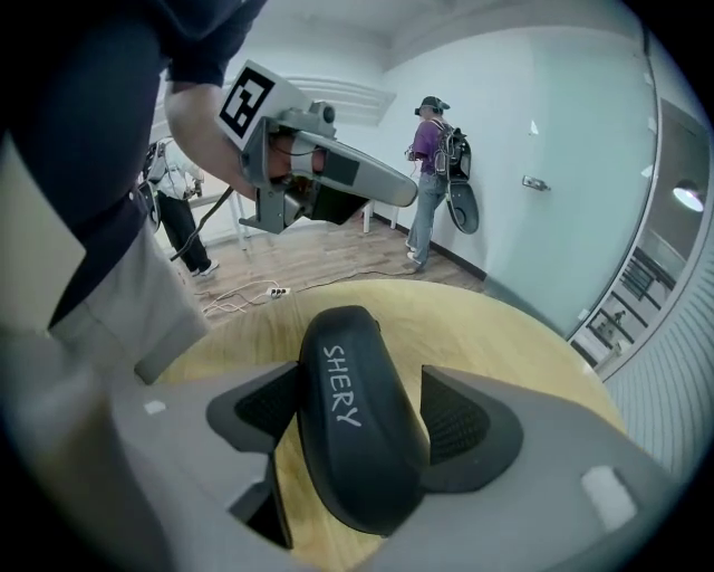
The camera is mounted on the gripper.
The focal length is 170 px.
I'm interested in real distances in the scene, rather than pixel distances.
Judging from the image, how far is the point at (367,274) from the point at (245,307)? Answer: roughly 1.09 metres
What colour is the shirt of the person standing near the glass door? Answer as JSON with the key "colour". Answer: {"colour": "purple"}
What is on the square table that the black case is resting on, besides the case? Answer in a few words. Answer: The table is round, not square.
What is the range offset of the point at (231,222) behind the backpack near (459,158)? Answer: by 1.12 metres
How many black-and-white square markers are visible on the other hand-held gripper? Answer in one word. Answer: One
